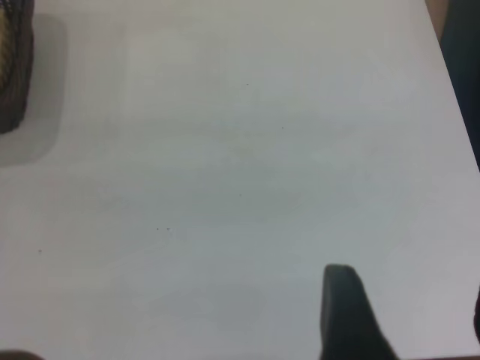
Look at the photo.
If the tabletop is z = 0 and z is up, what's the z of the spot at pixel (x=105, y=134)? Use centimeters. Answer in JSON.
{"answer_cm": 0.0}
